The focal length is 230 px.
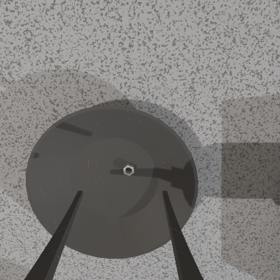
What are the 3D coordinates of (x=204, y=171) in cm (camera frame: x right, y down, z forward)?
(6.4, 3.1, 22.8)

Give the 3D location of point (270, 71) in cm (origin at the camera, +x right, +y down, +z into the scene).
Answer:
(11.3, -6.0, 19.8)

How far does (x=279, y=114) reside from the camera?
21.0 cm

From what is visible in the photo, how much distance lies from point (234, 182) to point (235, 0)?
0.164 metres

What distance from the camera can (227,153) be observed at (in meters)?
0.222

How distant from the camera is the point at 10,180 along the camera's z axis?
0.745 ft

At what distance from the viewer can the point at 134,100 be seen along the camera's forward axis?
0.667 ft

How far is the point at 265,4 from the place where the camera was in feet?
0.591

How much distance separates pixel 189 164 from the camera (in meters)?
0.201

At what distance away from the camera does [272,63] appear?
195 millimetres

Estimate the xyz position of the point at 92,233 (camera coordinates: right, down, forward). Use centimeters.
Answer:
(-4.8, 9.5, 23.4)

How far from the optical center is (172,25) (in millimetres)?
183

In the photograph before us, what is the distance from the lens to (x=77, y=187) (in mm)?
227
